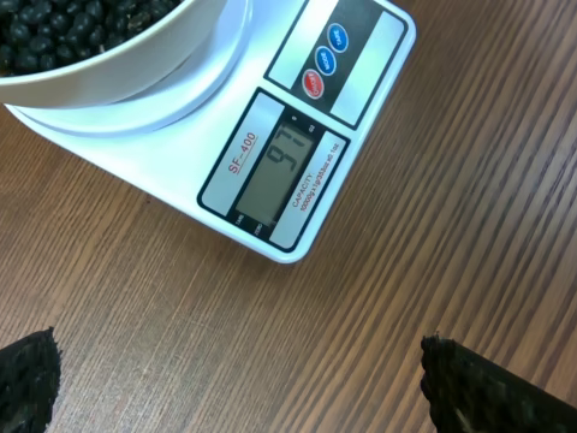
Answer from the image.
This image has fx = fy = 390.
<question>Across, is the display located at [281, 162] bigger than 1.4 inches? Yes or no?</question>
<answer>No.</answer>
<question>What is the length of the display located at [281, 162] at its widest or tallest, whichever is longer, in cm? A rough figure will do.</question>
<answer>5 centimeters.</answer>
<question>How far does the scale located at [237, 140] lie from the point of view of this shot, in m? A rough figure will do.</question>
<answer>0.20 meters.</answer>
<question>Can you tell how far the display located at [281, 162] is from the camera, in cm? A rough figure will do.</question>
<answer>20 centimeters.</answer>
